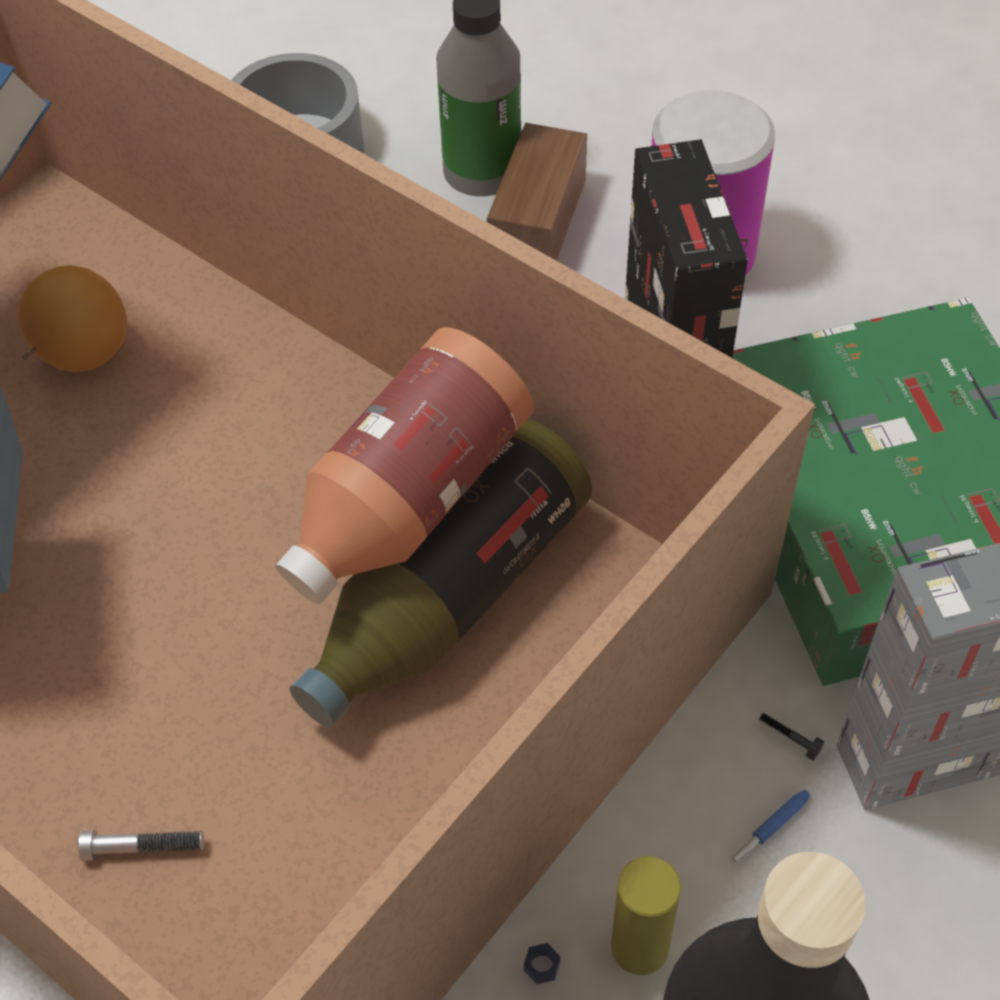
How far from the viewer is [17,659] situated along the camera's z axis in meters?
0.869

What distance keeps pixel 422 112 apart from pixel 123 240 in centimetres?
23.4

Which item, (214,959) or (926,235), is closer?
(214,959)

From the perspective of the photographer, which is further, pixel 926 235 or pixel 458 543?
pixel 926 235

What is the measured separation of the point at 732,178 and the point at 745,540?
0.876ft

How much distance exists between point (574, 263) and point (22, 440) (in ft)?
1.210

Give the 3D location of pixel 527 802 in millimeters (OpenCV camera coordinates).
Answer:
(12, 135, 702)

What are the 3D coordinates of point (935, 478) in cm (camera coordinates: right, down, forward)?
(23.8, -1.2, 86.3)

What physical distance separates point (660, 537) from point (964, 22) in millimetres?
532

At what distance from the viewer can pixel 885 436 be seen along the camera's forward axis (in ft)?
2.889

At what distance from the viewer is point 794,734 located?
0.828 meters

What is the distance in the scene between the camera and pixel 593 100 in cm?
113.4

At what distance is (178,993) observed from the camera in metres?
0.760

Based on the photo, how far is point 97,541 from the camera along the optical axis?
91.4cm

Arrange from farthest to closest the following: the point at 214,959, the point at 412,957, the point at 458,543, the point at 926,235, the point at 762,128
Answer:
the point at 926,235, the point at 762,128, the point at 458,543, the point at 214,959, the point at 412,957

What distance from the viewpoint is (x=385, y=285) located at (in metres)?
0.913

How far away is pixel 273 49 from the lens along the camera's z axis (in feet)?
3.848
